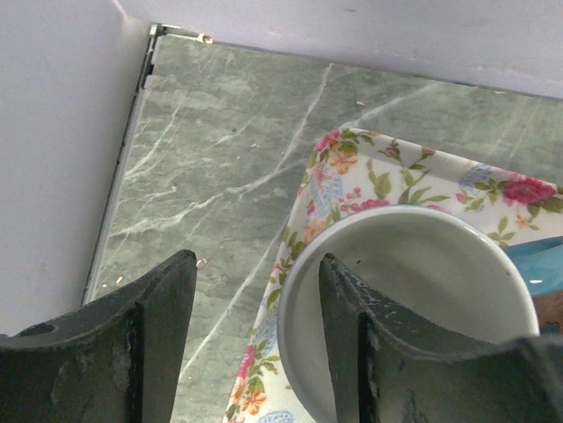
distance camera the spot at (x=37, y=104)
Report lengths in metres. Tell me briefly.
Measured from the camera, the spot at (x=37, y=104) is 0.209 m away.

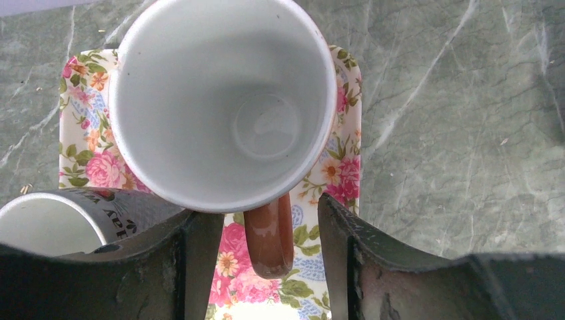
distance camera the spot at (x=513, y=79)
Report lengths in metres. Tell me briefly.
Measured from the camera, the spot at (x=513, y=79) is 0.183 m away.

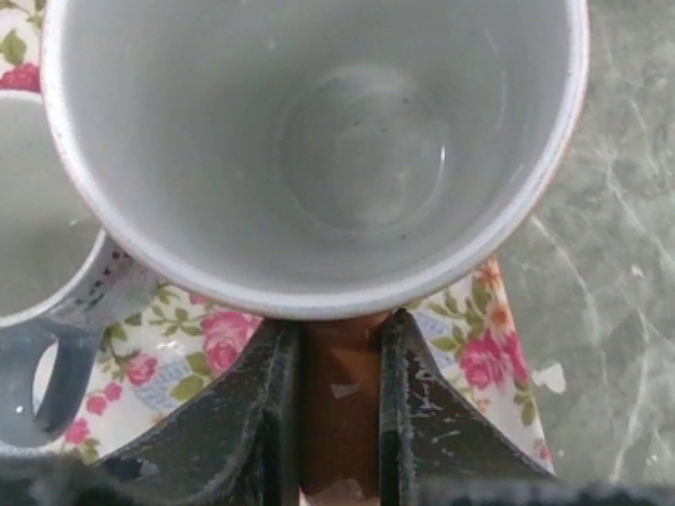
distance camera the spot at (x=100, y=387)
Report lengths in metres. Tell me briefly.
Measured from the camera, the spot at (x=100, y=387) is 0.298 m away.

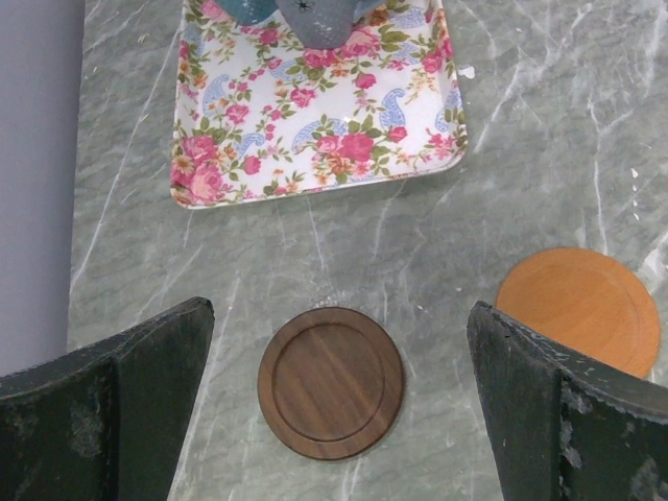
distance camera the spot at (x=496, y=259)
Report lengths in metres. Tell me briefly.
Measured from the camera, the spot at (x=496, y=259) is 0.281 m away.

